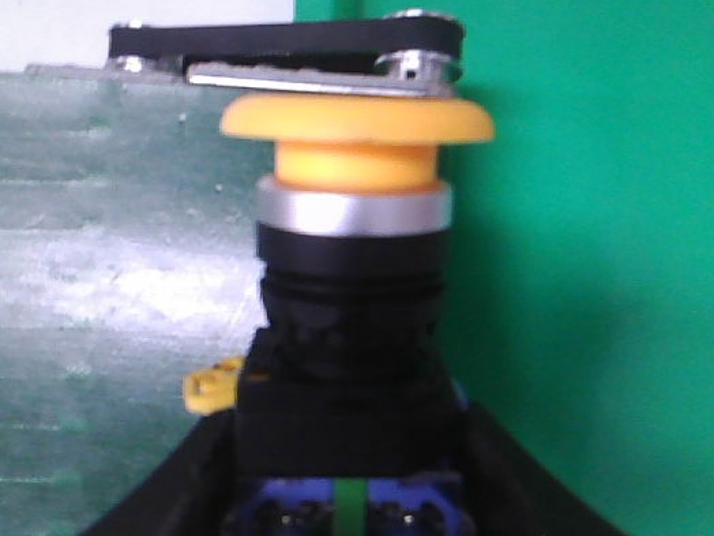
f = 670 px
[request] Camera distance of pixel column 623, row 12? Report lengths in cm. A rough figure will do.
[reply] I'd estimate 27 cm.
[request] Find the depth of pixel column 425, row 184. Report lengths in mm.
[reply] The camera is 96 mm from pixel column 425, row 184.
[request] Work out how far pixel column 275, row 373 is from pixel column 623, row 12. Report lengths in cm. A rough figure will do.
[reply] Just about 24 cm.
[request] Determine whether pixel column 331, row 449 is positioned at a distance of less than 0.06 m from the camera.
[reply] nope
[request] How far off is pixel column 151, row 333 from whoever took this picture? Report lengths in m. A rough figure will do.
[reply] Approximately 0.20 m.
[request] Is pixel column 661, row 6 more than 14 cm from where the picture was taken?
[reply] yep
